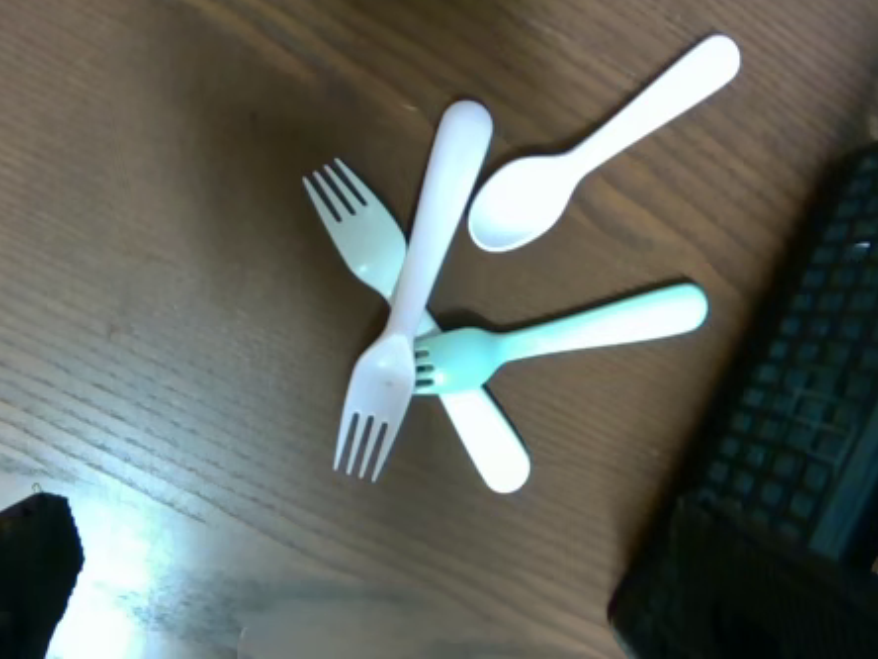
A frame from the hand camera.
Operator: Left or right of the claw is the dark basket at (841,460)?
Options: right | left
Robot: right
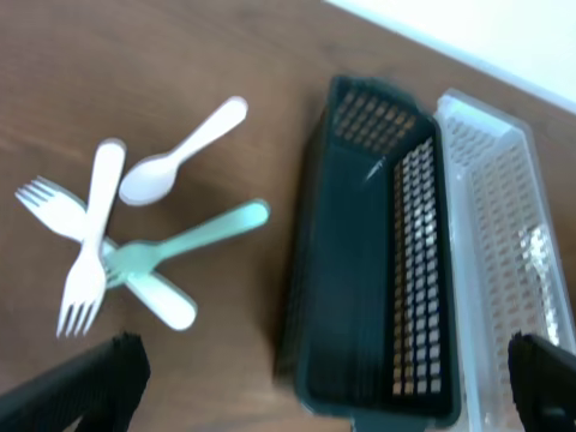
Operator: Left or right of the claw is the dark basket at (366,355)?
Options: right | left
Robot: right
